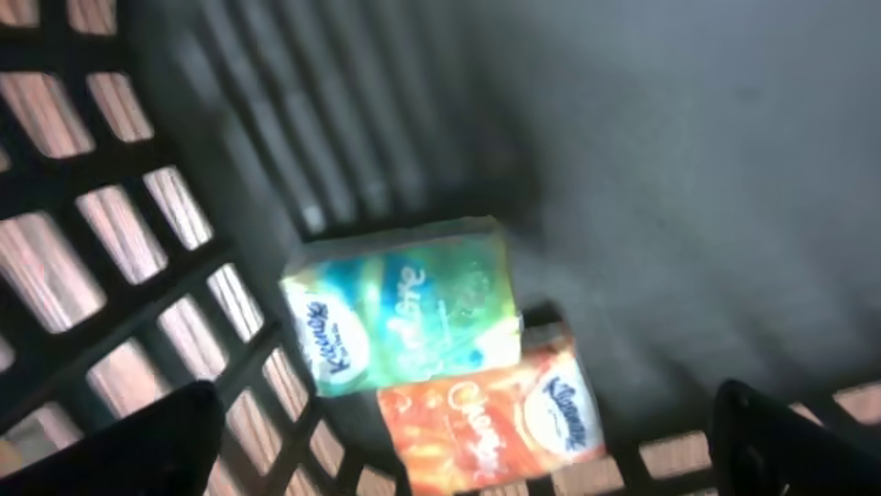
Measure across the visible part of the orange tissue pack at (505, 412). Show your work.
Physical size: about 7.1 cm
Endpoints: (396, 449), (585, 386)
Size in pixels = sqrt((585 - 396)^2 + (449 - 386)^2) = 199 px
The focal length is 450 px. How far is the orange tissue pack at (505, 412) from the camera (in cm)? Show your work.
Depth = focal length * physical size / size in pixels = 450 * 7.1 / 199 = 16.1 cm
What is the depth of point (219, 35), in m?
0.138
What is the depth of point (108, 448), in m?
0.063
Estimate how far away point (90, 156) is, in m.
0.108
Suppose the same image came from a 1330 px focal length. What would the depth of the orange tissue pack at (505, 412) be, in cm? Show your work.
Depth = focal length * physical size / size in pixels = 1330 * 7.1 / 199 = 47.5 cm
